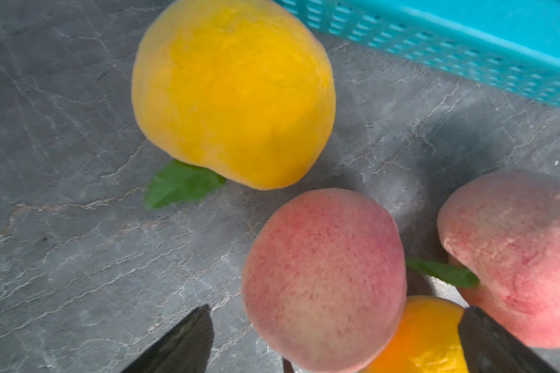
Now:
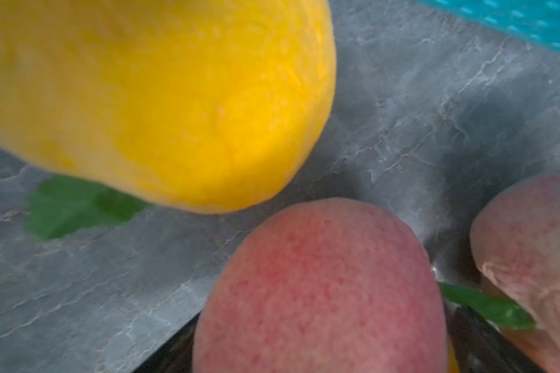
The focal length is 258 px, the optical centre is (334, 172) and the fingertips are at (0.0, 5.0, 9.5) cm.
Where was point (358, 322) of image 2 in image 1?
[345, 248]
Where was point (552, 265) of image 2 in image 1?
[480, 232]
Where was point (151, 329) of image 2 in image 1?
[197, 291]
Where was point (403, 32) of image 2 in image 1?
[384, 75]
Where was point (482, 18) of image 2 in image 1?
[439, 67]
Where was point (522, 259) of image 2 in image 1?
[464, 230]
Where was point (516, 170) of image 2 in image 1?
[474, 175]
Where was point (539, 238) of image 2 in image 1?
[474, 215]
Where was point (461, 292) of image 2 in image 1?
[431, 265]
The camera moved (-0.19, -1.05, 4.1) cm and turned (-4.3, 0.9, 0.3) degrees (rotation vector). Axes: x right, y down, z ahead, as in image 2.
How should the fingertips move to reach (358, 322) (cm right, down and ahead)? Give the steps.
Match in image 1: (345, 248)
Lens distortion: small
Without the rotation = (345, 248) rotated by (4.3, -0.9, -0.3) degrees = (341, 227)
Disparity in y = 227 − 322 = -95 px
Pixels from centre = 227 − 172 = 55 px
Depth = (focal length × move down − pixels from centre × move ahead) ÷ disparity = (258 × (-1.05) − 55 × 4.1) ÷ (-95) = (-270.9 − 225.5) ÷ (-95) = -496.4 ÷ (-95) = 5.2 cm
Right of the camera ≈ 0.5 cm
Down from the camera ≈ 2.8 cm
Offset = (right, down, depth) − fingertips = (0.5, 2.8, 5.2) − (0.0, 5.0, 9.5) = (0.5, -2.2, -4.3) cm
Between the fingers? no
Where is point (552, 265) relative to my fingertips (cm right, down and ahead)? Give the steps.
Match in image 1: (480, 232)
Lens distortion: small
Without the rotation = (480, 232) rotated by (4.3, -0.9, -0.3) degrees = (473, 211)
Disparity in x = 473 − 552 = -79 px
Pixels from centre = 473 − 334 = 139 px
Depth = (focal length × move right − pixels from centre × move ahead) ÷ disparity = (258 × (-0.19) − 139 × 4.1) ÷ (-79) = (-49.02 − 569.9) ÷ (-79) = -618.92 ÷ (-79) = 7.8 cm
Right of the camera = (x − centre x) × depth ÷ focal length = (552 − 334) × 7.8 ÷ 258 = 6.6 cm
Down from the camera = (y − centre y) × depth ÷ focal length = (265 − 172) × 7.8 ÷ 258 = 2.8 cm
Offset = (right, down, depth) − fingertips = (6.6, 2.8, 7.8) − (0.0, 5.0, 9.5) = (6.6, -2.2, -1.7) cm
Between the fingers? no
